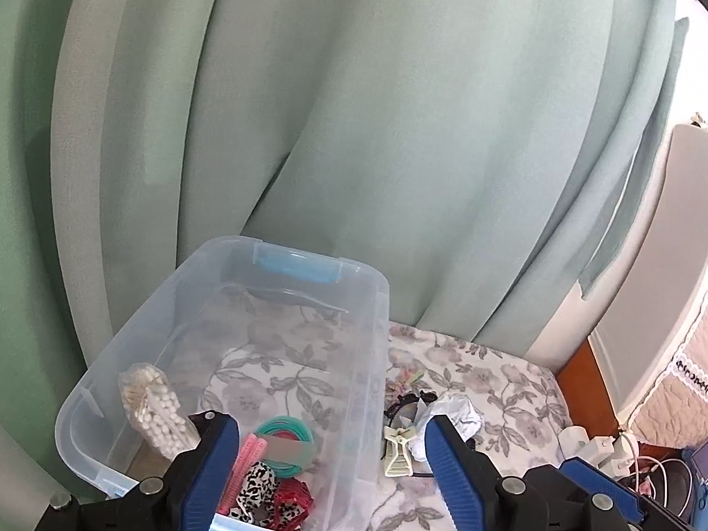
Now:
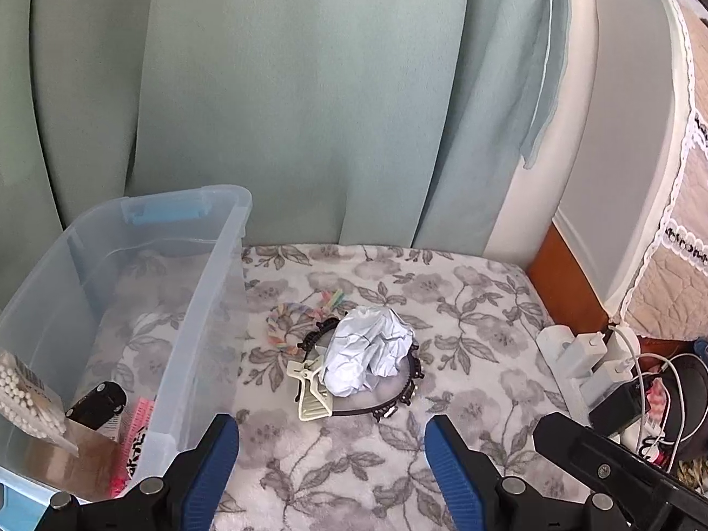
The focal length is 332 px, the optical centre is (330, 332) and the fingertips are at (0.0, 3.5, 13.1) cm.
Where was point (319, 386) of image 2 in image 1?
[407, 451]
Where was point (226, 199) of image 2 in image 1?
[364, 277]
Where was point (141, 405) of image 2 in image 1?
[250, 441]
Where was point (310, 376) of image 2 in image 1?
[404, 442]
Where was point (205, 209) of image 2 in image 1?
[337, 278]
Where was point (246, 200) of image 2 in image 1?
[384, 285]
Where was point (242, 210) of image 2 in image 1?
[382, 295]
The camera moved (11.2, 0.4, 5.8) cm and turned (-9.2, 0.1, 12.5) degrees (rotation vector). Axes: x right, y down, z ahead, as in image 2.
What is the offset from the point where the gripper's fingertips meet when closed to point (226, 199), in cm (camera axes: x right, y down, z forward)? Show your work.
Same point in image 1: (364, 277)
Lens distortion: too large to triangulate
Depth by eye ≈ 28.7 cm
Right of the camera ≈ -9.9 cm
Down from the camera ≈ -12.7 cm
Offset = (right, down, depth) − fingertips = (-9.9, -12.7, 28.7) − (0.0, 3.5, 13.1) = (-9.9, -16.2, 15.6) cm
If I closed now, would that point be between the fingertips? no
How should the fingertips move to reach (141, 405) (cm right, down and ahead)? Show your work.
Same point in image 1: (250, 441)
Lens distortion: too large to triangulate
Depth by eye ≈ 26.3 cm
Right of the camera ≈ -17.3 cm
Down from the camera ≈ 6.7 cm
Offset = (right, down, depth) − fingertips = (-17.3, 6.7, 26.3) − (0.0, 3.5, 13.1) = (-17.3, 3.2, 13.2) cm
If I closed now, would that point be between the fingertips? no
